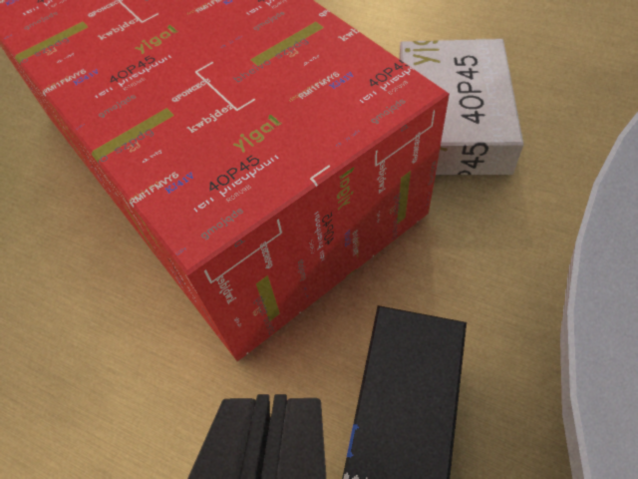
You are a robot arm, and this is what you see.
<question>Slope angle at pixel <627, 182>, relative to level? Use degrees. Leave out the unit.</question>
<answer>63</answer>
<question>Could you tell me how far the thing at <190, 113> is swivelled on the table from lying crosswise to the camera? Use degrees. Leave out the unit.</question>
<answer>51</answer>
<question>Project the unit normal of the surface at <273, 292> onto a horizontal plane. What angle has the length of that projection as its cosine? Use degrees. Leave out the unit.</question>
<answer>0</answer>
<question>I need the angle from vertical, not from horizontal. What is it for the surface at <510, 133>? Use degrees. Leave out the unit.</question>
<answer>90</answer>
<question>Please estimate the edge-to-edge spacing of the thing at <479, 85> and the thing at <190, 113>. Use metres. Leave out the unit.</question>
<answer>0.005</answer>
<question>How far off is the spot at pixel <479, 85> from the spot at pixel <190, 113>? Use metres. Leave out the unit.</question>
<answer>0.115</answer>
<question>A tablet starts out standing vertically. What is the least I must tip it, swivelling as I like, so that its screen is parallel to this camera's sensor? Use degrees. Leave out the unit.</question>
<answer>57</answer>
